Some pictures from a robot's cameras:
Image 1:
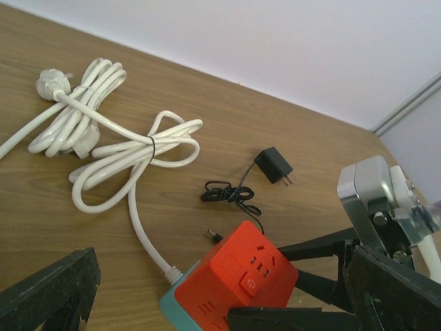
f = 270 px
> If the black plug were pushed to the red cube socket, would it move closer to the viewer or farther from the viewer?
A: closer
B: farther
A
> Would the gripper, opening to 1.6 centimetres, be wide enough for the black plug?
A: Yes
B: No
B
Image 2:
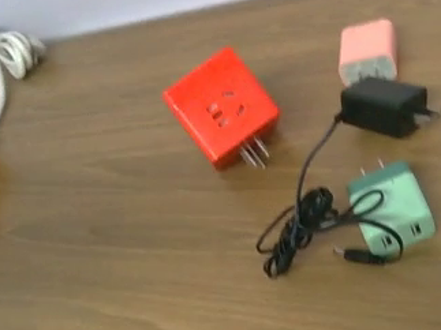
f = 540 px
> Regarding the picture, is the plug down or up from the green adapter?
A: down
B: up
B
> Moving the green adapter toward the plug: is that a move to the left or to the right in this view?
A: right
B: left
B
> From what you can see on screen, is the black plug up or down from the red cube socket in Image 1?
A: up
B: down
A
